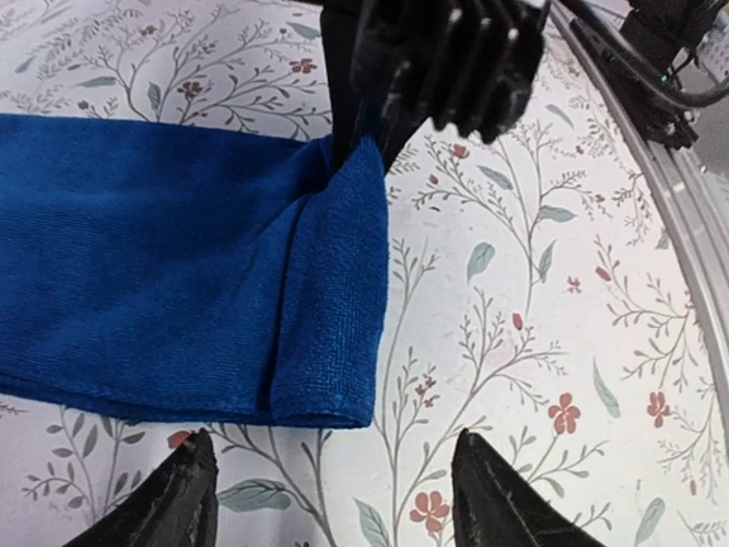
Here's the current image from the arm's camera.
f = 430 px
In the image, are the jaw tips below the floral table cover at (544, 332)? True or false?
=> True.
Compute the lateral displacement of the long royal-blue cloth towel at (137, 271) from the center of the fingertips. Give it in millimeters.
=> 78 mm to the left.
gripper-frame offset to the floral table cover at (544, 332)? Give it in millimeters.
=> 97 mm to the right, 31 mm down and 82 mm forward.
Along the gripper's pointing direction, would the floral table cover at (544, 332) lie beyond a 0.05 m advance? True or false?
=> True.
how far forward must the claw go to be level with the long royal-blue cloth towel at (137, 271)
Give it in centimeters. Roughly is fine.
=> About 7 cm.
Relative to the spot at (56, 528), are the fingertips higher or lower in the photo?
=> Higher.
